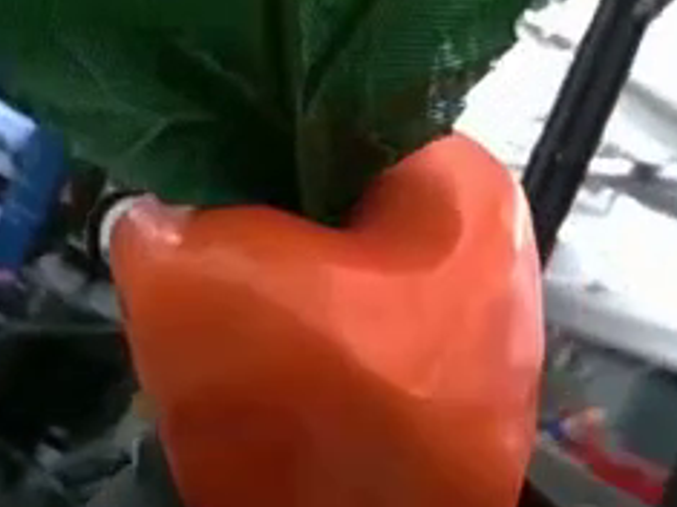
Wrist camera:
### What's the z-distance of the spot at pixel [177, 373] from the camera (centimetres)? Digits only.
7.6

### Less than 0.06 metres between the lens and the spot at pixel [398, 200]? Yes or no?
no

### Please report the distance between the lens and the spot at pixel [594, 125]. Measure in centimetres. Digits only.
71.4

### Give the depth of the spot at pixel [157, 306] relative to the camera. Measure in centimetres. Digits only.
7.4

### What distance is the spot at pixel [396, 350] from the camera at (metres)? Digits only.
0.074

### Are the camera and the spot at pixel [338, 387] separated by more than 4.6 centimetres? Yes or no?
yes

